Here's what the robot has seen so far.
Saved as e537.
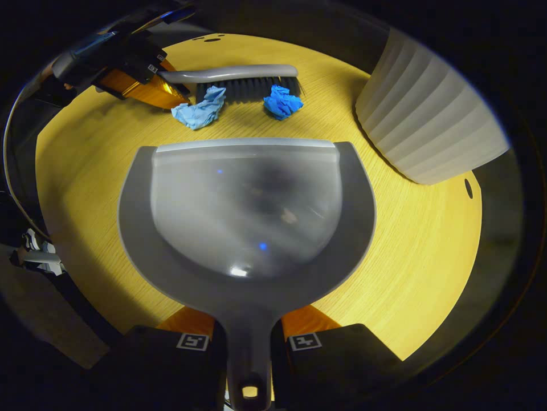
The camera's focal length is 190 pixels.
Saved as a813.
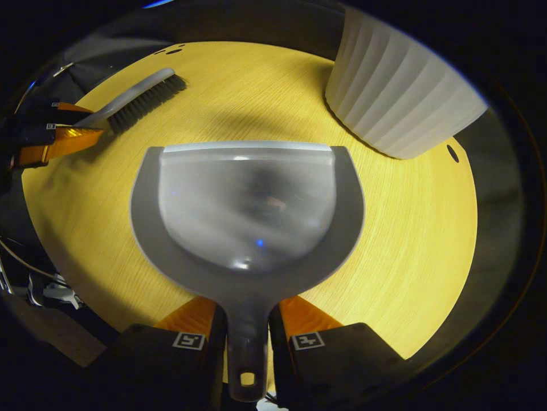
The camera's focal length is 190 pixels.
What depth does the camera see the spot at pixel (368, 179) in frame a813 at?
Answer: ~20.8 cm
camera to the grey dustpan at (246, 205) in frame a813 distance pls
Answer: ~16.5 cm
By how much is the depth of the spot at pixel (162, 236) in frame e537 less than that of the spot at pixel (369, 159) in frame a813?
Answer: 7.7 cm
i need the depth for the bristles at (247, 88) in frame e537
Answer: ~18.5 cm
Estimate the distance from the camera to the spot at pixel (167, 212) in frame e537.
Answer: ~15.0 cm
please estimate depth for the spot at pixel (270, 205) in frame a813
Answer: ~16.7 cm
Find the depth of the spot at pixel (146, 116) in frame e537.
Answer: ~18.7 cm
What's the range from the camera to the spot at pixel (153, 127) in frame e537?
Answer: ~18.3 cm
